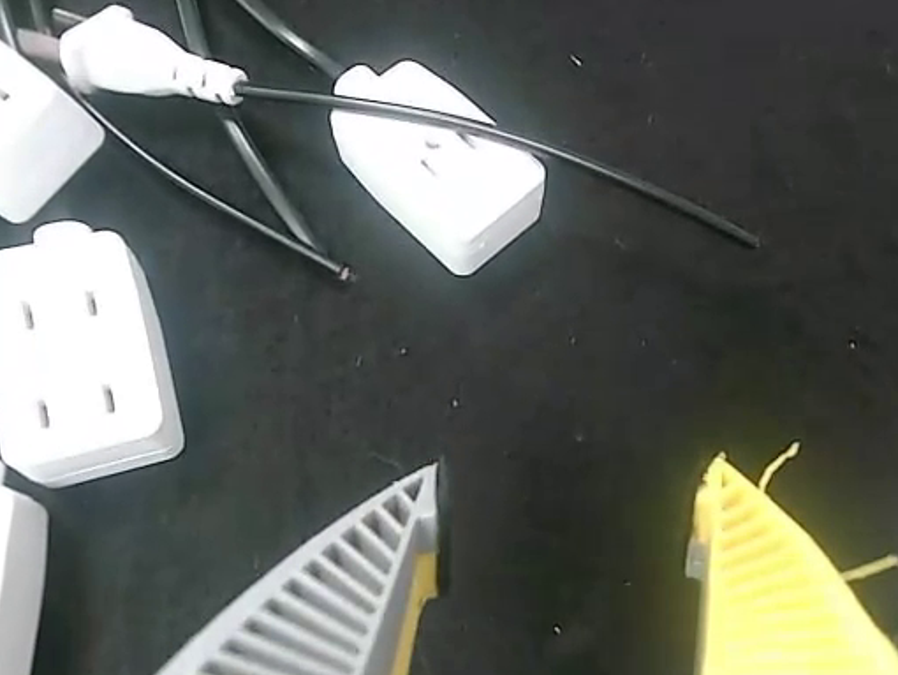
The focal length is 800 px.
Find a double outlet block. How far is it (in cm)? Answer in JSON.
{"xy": [76, 355], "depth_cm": 15.9}
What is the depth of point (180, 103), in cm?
19.9
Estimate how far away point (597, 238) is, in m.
0.206
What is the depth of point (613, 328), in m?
0.198
